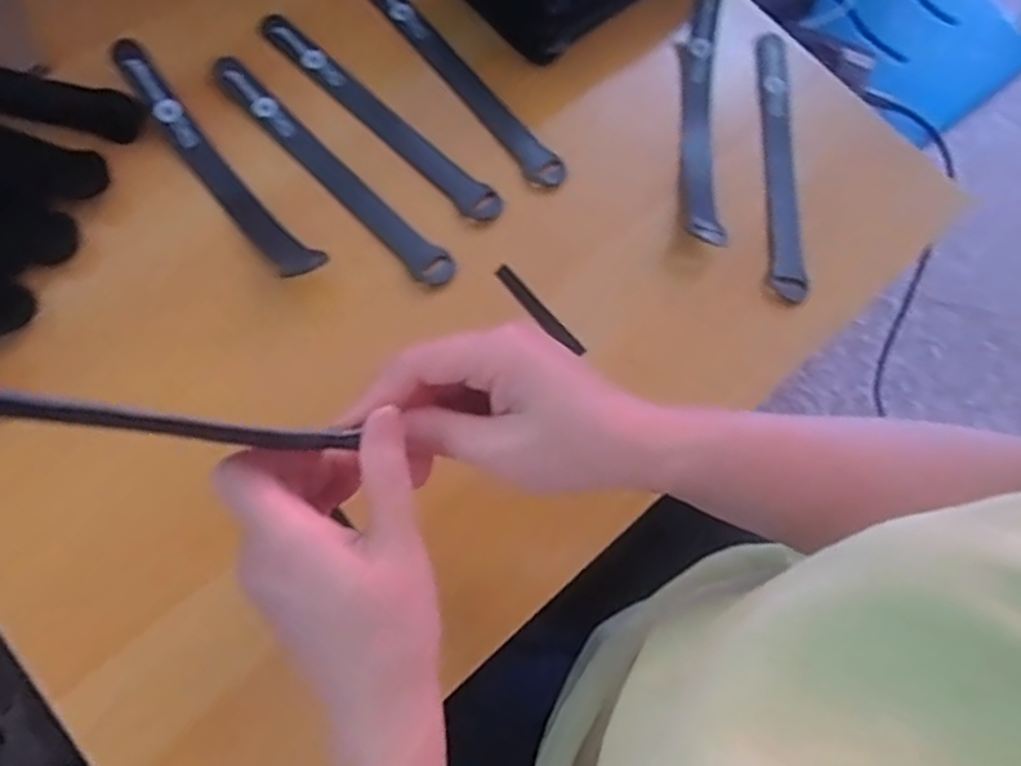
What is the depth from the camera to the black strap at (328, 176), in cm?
46.4
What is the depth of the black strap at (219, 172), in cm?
44.7
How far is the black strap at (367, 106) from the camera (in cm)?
48.2
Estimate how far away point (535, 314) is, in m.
0.441
